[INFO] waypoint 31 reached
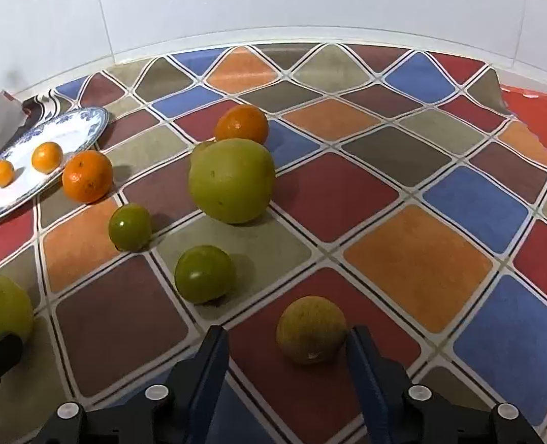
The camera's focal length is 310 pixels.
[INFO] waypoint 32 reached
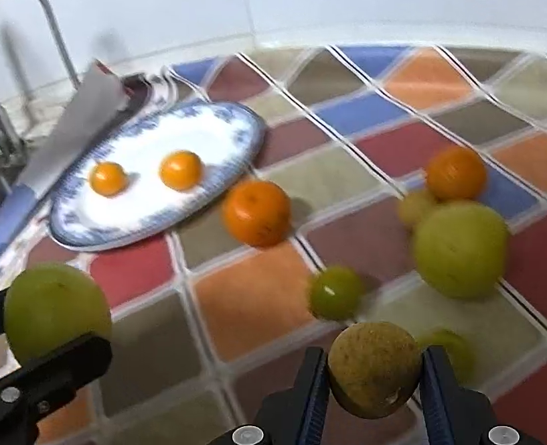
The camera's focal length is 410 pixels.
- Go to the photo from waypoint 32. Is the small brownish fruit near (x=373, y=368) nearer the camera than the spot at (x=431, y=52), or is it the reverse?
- The small brownish fruit near (x=373, y=368) is closer.
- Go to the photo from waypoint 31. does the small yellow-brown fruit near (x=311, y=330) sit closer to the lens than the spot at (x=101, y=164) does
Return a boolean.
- True
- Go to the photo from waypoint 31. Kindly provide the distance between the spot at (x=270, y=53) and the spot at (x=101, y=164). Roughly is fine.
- Estimated: 24 cm.
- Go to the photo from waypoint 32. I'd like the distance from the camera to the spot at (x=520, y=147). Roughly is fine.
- That's 28 cm.
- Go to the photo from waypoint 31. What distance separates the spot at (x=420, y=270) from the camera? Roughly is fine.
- 15 cm or so.
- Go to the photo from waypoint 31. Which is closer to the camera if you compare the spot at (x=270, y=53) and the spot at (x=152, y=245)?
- the spot at (x=152, y=245)
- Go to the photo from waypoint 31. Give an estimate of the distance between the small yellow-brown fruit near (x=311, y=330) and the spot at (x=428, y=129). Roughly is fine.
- I'd say 23 cm.
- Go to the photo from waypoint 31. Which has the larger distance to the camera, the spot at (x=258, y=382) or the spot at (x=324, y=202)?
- It's the spot at (x=324, y=202).
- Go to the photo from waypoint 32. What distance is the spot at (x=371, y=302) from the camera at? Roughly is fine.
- I'd estimate 21 cm.
